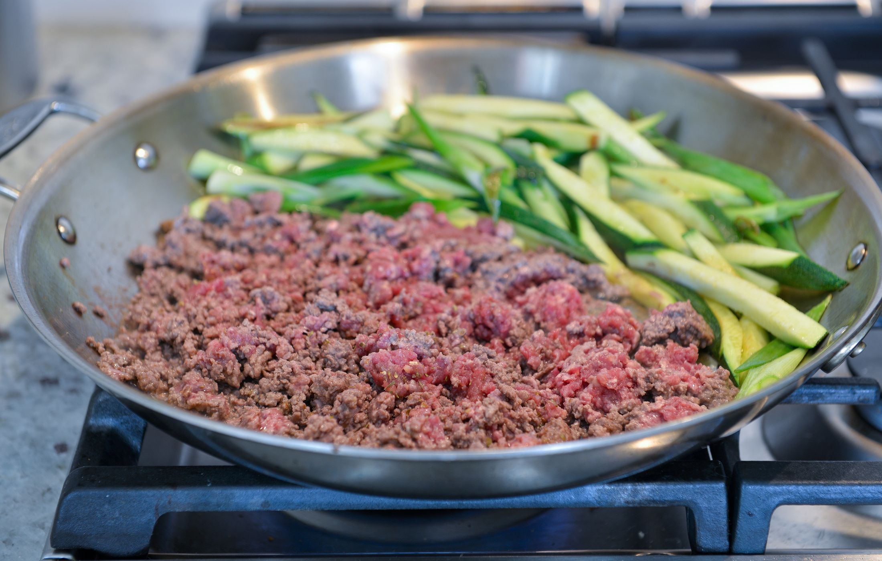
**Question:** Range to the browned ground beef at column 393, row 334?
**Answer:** approximately 13.4 inches

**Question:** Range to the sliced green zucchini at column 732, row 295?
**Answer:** approximately 14.8 inches

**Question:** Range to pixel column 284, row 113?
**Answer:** approximately 18.9 inches

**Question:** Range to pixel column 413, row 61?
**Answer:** approximately 19.2 inches

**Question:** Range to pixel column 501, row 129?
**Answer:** approximately 18.4 inches

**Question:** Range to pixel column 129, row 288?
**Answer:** approximately 15.6 inches

